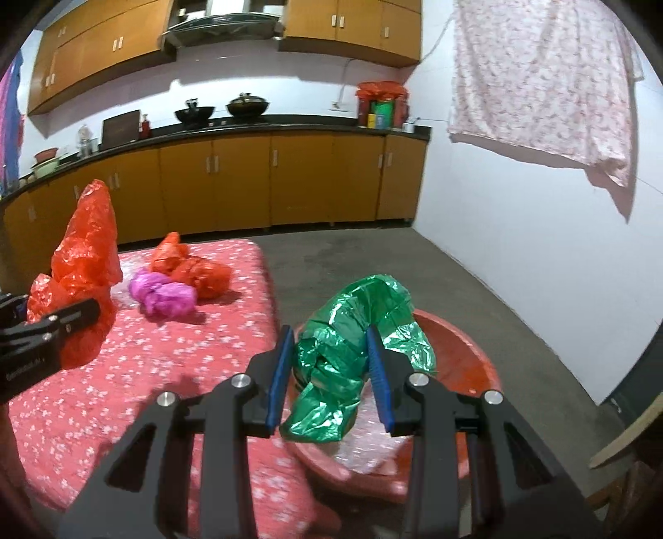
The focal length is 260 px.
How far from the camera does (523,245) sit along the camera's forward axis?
3.385ft

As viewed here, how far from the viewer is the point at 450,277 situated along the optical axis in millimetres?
1410

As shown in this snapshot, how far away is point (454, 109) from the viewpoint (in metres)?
1.259

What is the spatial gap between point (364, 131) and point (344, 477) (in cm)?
177.8

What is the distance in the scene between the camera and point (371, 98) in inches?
67.51

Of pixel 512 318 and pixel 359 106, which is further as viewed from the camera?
pixel 359 106

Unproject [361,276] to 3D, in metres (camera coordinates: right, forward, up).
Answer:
(0.163, 1.375, -0.026)

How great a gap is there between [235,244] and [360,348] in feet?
1.541

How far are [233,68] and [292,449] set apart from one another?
229.2cm

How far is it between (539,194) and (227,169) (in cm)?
177.0

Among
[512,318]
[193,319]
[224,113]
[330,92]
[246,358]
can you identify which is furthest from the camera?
[330,92]

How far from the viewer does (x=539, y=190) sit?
2.869 feet

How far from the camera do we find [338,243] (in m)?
1.709

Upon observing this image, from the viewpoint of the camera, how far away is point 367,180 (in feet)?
5.642

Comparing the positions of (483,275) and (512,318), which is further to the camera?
(483,275)

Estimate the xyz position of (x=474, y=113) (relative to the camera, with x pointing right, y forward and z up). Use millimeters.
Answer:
(847, 1110, 930)

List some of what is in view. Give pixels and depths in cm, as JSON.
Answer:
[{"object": "table", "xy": [124, 373], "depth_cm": 21.8}, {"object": "crumpled green bag", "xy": [356, 332], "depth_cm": 11.7}]

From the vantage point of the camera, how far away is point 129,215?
4.347 ft
